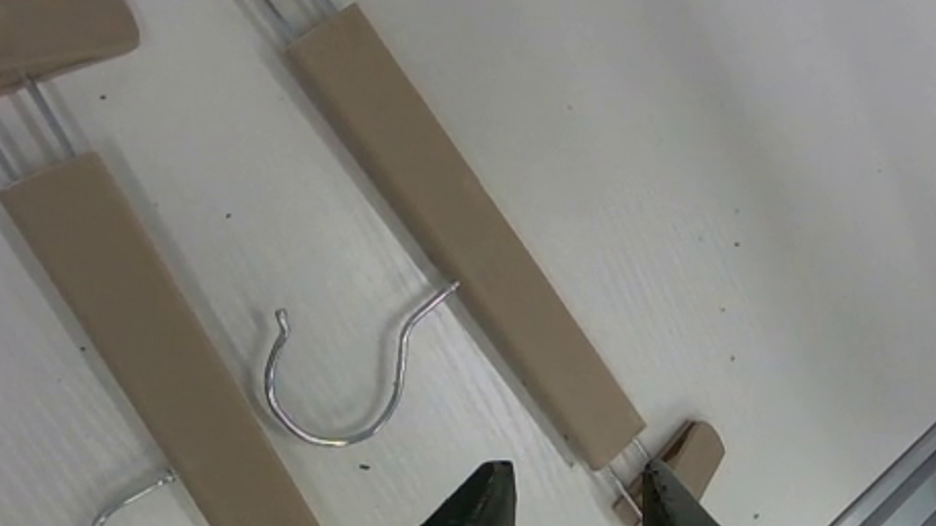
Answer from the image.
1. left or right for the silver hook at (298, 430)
Left.
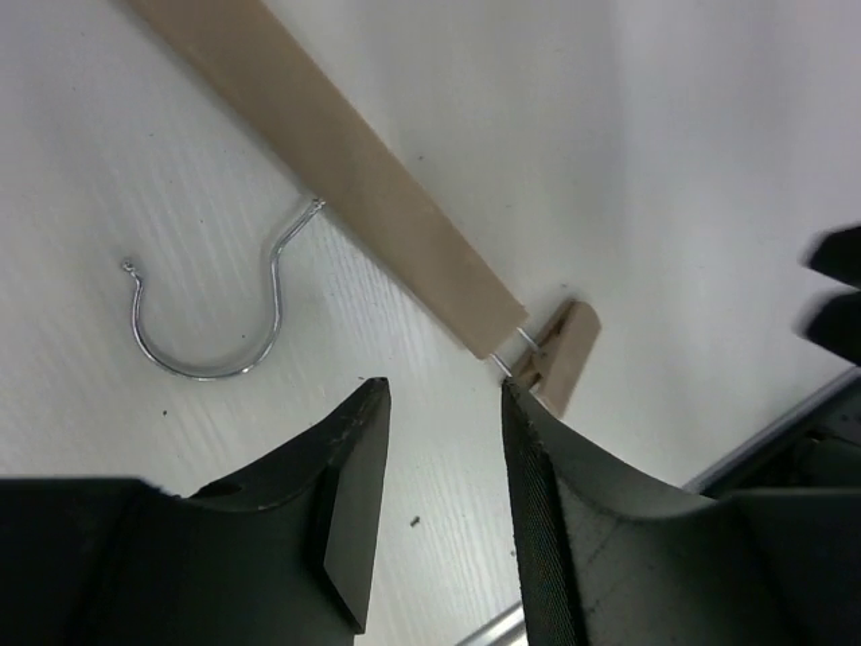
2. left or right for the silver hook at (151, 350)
Left.
